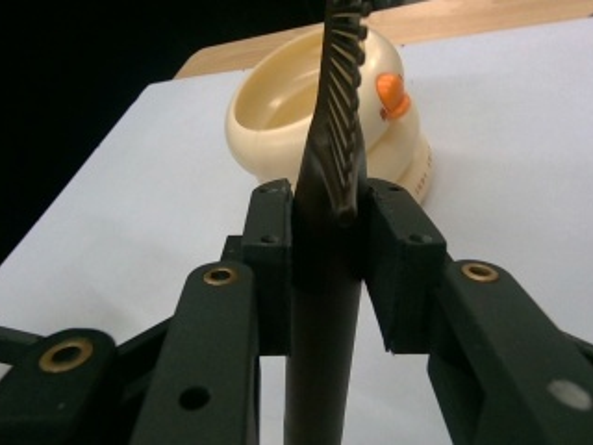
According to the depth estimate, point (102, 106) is one hundred eight centimetres from the camera.
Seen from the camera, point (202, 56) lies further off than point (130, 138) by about ten centimetres.
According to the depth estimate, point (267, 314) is eight centimetres from the camera.
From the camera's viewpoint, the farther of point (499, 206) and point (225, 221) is point (225, 221).
